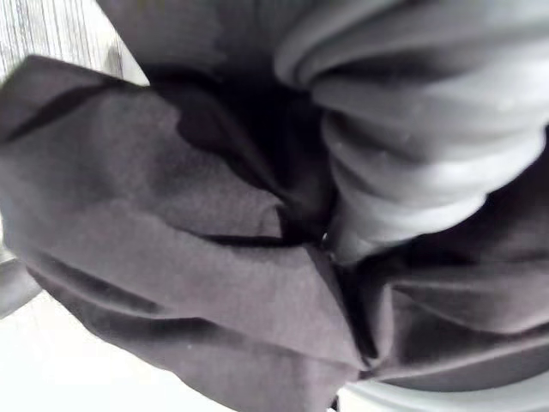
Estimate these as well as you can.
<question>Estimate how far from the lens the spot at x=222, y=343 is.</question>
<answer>3.6 in</answer>
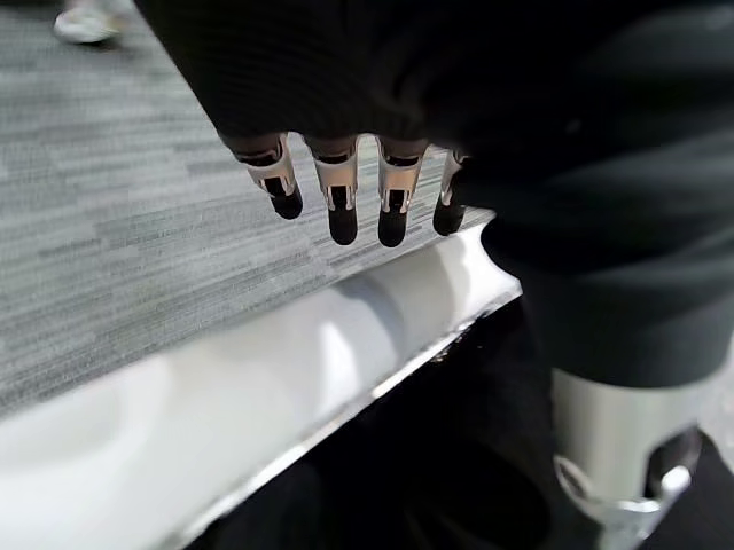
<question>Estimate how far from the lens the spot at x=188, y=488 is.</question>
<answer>3.5 in</answer>
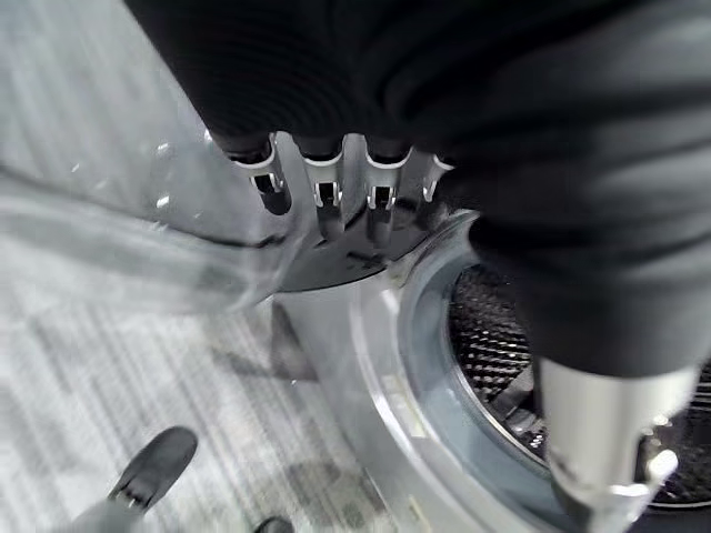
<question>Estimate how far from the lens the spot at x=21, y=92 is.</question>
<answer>7.5 in</answer>
